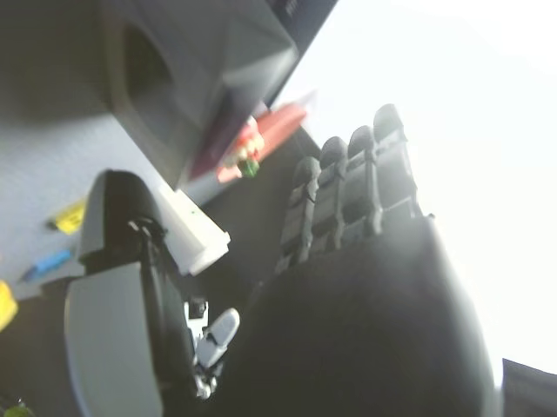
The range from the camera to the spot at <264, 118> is 43cm.
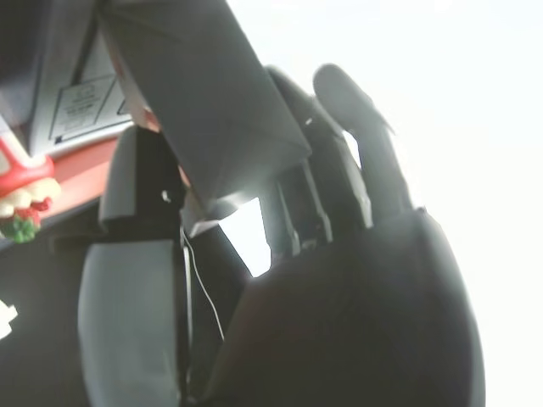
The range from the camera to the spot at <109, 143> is 32cm.
